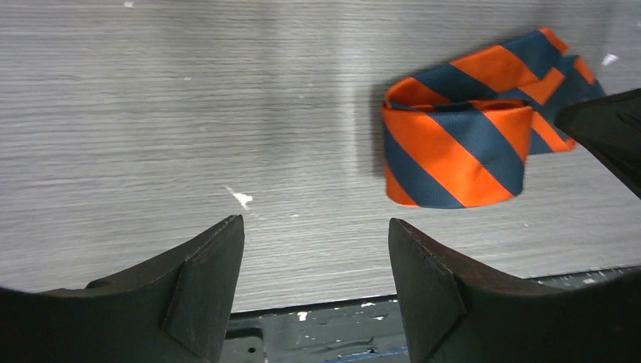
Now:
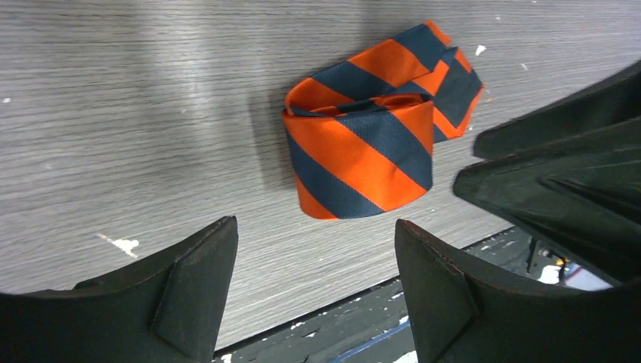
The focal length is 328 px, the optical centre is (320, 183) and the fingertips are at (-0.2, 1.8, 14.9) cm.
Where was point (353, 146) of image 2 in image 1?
[442, 141]
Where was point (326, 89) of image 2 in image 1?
[426, 89]
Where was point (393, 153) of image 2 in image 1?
[480, 153]
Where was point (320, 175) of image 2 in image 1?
[407, 163]
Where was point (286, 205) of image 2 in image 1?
[374, 190]
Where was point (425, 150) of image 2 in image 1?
[516, 155]
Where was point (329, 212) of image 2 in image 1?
[411, 199]
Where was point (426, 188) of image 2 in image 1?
[513, 193]
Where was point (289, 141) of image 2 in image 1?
[384, 131]
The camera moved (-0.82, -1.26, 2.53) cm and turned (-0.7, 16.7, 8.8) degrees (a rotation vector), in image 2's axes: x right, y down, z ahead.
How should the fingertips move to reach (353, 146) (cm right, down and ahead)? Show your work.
Same point in image 1: (442, 141)
Lens distortion: small
With the camera's turn undone = (442, 141) rotated by (0.7, -16.7, -8.8) degrees = (334, 129)
Disparity in x = 334 − 353 = -19 px
Pixels from centre = 334 − 320 = 14 px
Depth = (focal length × move right − pixels from centre × move ahead) ÷ disparity = (328 × (-0.82) − 14 × 2.53) ÷ (-19) = (-268.96 − 35.42) ÷ (-19) = -304.38 ÷ (-19) = 16.0 cm
Right of the camera = (x − centre x) × depth ÷ focal length = (353 − 320) × 16.0 ÷ 328 = 1.6 cm
Down from the camera = (y − centre y) × depth ÷ focal length = (146 − 183) × 16.0 ÷ 328 = -1.8 cm
Offset = (right, down, depth) − fingertips = (1.6, -1.8, 16.0) − (-0.2, 1.8, 14.9) = (1.8, -3.6, 1.1) cm
Between the fingers? no
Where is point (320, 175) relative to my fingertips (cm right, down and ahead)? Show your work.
Same point in image 1: (407, 163)
Lens distortion: small
With the camera's turn undone = (407, 163) rotated by (0.7, -16.7, -8.8) degrees = (306, 154)
Disparity in y = 154 − 175 = -21 px
Pixels from centre = 154 − 183 = -29 px
Depth = (focal length × move down − pixels from centre × move ahead) ÷ disparity = (328 × (-1.26) − (-29) × 2.53) ÷ (-21) = (-413.28 − (-73.37)) ÷ (-21) = -339.91 ÷ (-21) = 16.2 cm
Right of the camera = (x − centre x) × depth ÷ focal length = (320 − 320) × 16.2 ÷ 328 = 0.0 cm
Down from the camera = (y − centre y) × depth ÷ focal length = (175 − 183) × 16.2 ÷ 328 = -0.4 cm
Offset = (right, down, depth) − fingertips = (0.0, -0.4, 16.2) − (-0.2, 1.8, 14.9) = (0.2, -2.2, 1.3) cm
Between the fingers? no
